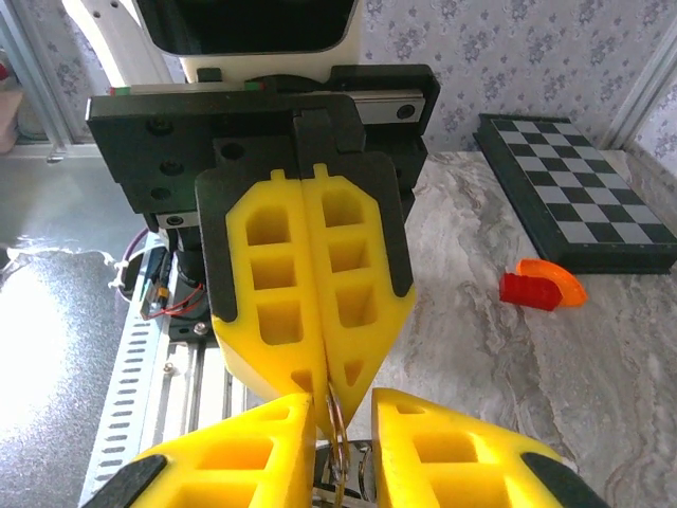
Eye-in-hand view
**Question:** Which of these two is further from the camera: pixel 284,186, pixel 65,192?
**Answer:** pixel 65,192

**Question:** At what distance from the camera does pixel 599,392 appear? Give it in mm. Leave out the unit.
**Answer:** 431

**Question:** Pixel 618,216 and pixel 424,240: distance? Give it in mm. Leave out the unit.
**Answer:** 276

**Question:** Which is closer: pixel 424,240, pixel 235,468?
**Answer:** pixel 235,468

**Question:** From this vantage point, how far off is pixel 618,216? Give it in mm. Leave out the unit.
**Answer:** 575

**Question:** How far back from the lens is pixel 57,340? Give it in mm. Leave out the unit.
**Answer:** 430

